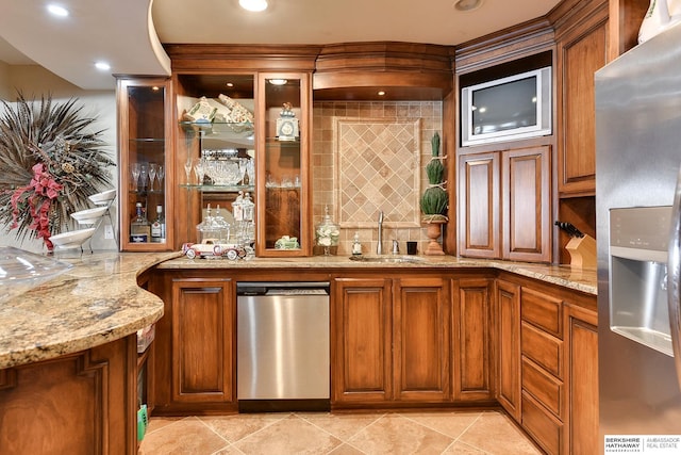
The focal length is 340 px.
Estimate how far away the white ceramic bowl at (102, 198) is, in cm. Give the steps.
Endpoints: (88, 199), (116, 190)
Real size ~ 21.8 cm
Size in the image = sqrt((116 - 88)**2 + (199 - 190)**2) = 29 px
Depth = focal length * real size / size in the image = 340 * 21.8 / 29 = 255.6 cm
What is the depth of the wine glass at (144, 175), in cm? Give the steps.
Endpoints: (143, 162), (143, 188)
Real size ~ 19.7 cm
Size in the image = 188 - 162 = 26 px
Depth = focal length * real size / size in the image = 340 * 19.7 / 26 = 257.6 cm
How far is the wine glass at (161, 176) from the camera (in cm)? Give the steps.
Endpoints: (161, 165), (159, 188)
Real size ~ 17.4 cm
Size in the image = sqrt((161 - 159)**2 + (188 - 165)**2) = 23 px
Depth = focal length * real size / size in the image = 340 * 17.4 / 23 = 257.2 cm
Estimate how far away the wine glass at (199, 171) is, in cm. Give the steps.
Endpoints: (198, 158), (200, 185)
Real size ~ 21.1 cm
Size in the image = sqrt((200 - 198)**2 + (185 - 158)**2) = 27 px
Depth = focal length * real size / size in the image = 340 * 21.1 / 27 = 265.7 cm
